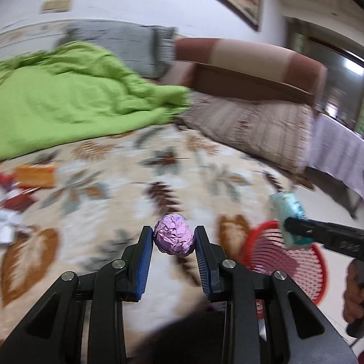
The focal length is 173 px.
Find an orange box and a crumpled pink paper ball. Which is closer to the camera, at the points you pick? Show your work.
Orange box: at (35, 176), depth ≈ 27.9 cm
Crumpled pink paper ball: at (173, 238), depth ≈ 10.5 cm
Depths: 10.5 < 27.9
Closer to the camera: crumpled pink paper ball
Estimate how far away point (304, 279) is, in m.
0.246
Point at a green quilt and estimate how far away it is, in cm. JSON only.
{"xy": [49, 98], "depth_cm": 45.9}
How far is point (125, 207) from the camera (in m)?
0.306
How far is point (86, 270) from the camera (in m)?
0.191
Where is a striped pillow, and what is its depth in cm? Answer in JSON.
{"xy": [254, 129], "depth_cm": 59.2}
